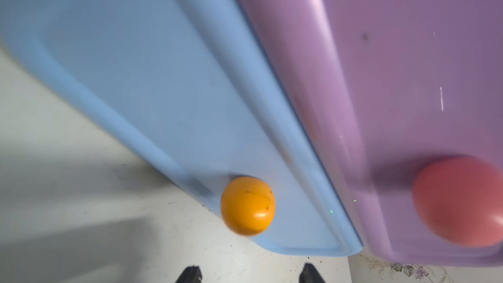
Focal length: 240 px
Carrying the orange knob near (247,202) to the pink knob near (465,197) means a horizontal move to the right in the frame.
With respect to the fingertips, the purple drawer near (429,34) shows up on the right side of the frame.
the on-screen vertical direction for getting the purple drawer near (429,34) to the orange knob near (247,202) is down
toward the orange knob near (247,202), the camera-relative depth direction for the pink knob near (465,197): farther
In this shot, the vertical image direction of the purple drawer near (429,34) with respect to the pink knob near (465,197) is up.
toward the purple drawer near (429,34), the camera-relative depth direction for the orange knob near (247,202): closer
